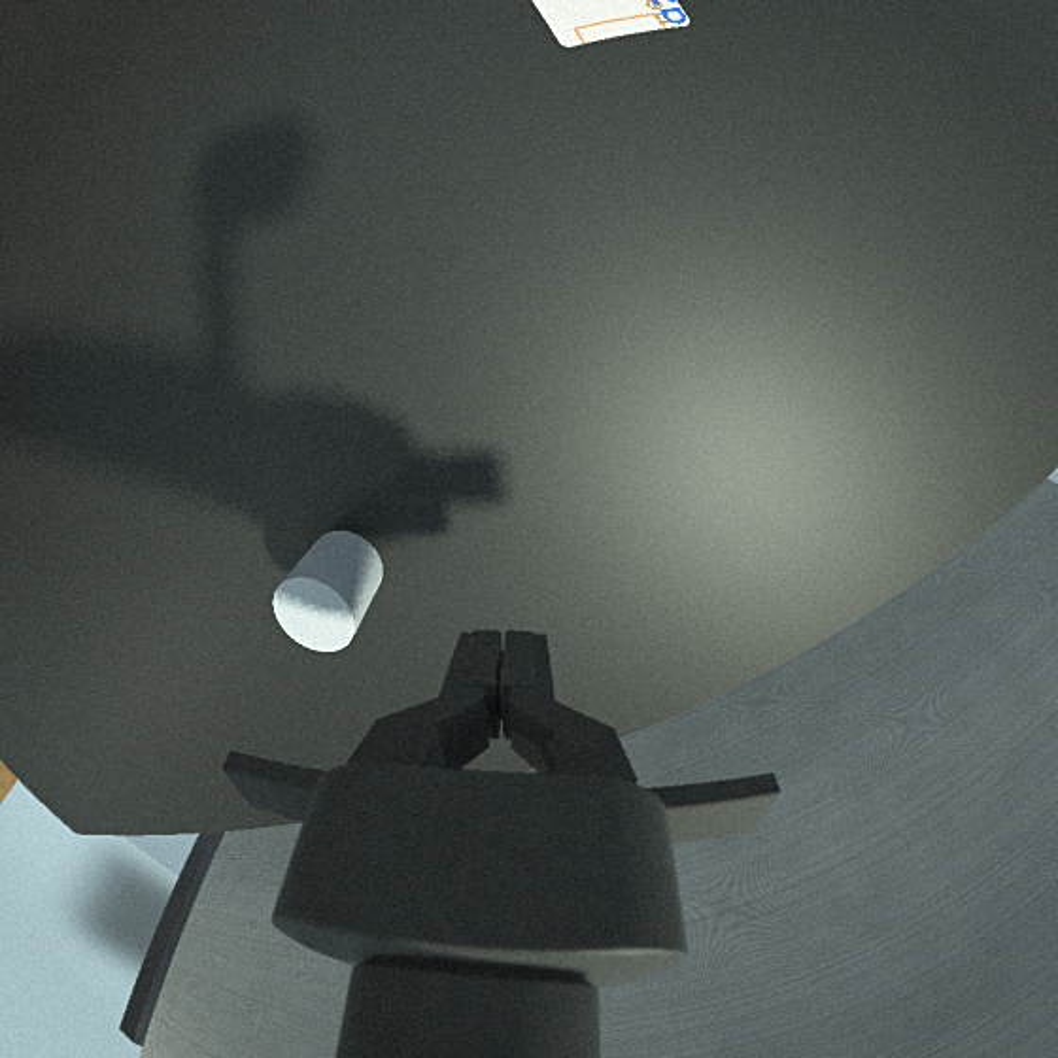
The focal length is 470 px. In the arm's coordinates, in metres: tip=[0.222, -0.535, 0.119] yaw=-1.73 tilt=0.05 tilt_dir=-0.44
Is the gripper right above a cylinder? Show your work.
Cylinder: at (329, 592)
Spot straight below the gripper: (514, 549)
Offset right in the image ≈ -0.065 m
Offset up in the image ≈ 0.003 m
Image right, in the arm's axes = (cos(yaw), sin(yaw)) = (cos(-1.73), sin(-1.73)) = (-0.159, -0.987)
Image up, in the arm's axes = (-sin(yaw), cos(yaw)) = (0.987, -0.159)
Move = offset right × image right + offset up × image up = -0.065 × (-0.159, -0.987) + 0.003 × (0.987, -0.159) = (0.013, 0.064) m
Goal = tip + move = (0.222, -0.535) + (0.013, 0.064) = (0.235, -0.471) m
Distance to move = √(0.013² + 0.064²) = 0.065 m
Lined up (within 0.02 m)? 0.065 ≥ 0.02, so no
